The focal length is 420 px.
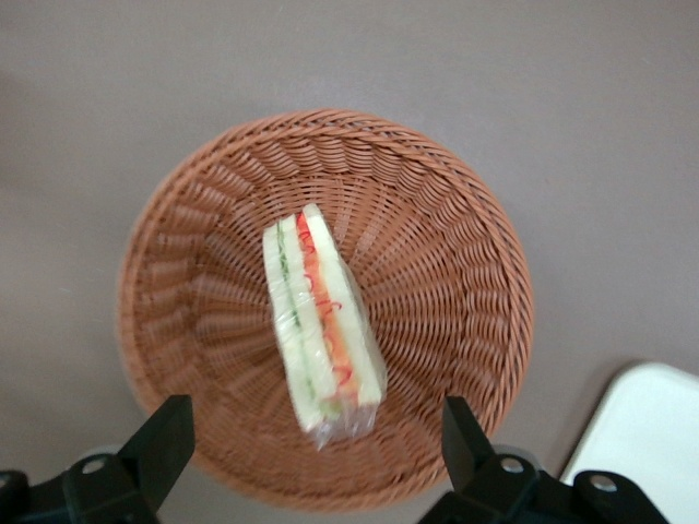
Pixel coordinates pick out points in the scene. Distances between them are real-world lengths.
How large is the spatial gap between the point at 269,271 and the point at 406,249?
108 mm

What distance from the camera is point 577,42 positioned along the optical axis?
1.040 ft

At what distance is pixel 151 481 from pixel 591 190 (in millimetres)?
349

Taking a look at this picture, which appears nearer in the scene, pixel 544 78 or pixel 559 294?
pixel 544 78

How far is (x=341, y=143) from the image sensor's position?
28.7 cm

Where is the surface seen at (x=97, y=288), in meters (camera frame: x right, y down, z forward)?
(-0.213, 0.018, 0.352)

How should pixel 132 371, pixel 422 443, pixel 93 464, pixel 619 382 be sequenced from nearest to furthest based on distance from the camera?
pixel 93 464, pixel 132 371, pixel 422 443, pixel 619 382

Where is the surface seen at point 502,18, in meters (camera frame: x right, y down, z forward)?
(0.113, -0.187, 0.315)

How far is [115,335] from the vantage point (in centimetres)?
35.8

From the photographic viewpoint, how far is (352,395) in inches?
8.99

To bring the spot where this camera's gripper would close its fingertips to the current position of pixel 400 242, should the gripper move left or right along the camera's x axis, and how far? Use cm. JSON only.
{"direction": "right", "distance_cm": 4.9}

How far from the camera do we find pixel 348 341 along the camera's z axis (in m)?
0.24

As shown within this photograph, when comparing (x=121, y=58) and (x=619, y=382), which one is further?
(x=619, y=382)

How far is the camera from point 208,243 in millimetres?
333

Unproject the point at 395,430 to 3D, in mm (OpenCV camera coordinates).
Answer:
(35, 132, 343)

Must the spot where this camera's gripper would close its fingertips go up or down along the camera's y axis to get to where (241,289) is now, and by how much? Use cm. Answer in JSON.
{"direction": "up", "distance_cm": 3.5}

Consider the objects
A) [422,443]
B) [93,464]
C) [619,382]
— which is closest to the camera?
[93,464]

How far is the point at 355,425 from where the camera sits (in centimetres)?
25.3

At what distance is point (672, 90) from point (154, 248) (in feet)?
1.32

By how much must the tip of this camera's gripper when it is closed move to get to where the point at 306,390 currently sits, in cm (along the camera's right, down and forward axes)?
(-1.3, 1.6, 7.1)

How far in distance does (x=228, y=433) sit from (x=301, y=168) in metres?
0.21

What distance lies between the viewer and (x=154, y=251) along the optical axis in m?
0.30

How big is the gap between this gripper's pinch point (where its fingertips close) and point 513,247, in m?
0.18

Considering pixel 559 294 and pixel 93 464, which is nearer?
pixel 93 464

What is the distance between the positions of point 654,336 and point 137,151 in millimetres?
449

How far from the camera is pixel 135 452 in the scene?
0.11 metres

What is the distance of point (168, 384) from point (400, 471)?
0.19 metres
